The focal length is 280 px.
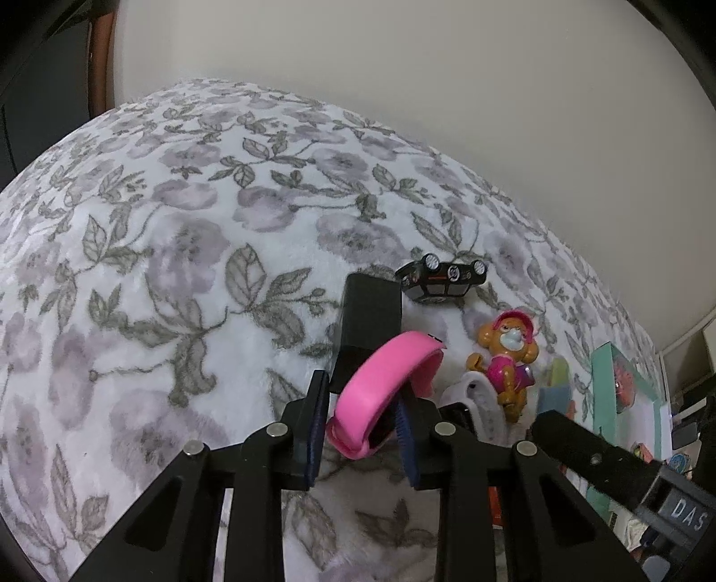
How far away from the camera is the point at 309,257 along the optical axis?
18.8 cm

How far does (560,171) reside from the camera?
0.313 metres

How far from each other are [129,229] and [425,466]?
24.0 centimetres

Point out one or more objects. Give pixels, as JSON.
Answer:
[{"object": "pink band", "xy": [385, 390]}]

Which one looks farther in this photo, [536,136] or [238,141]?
[536,136]

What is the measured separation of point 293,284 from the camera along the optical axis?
6.82 inches

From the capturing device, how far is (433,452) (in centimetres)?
7.2

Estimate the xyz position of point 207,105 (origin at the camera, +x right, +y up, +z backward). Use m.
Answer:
(-0.232, 0.315, -0.295)

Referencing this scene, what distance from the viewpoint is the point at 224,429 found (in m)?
0.116

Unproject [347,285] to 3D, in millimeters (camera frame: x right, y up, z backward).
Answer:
(-4, 10, -133)

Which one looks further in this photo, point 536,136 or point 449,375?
point 536,136

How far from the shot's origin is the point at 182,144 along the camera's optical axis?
226 millimetres

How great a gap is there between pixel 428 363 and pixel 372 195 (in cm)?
18.1

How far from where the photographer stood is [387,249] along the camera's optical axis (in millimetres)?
215

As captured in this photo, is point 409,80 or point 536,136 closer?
point 536,136

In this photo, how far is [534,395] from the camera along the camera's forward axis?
0.182 metres

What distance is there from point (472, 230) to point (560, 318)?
0.142m

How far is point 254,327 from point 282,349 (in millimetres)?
21
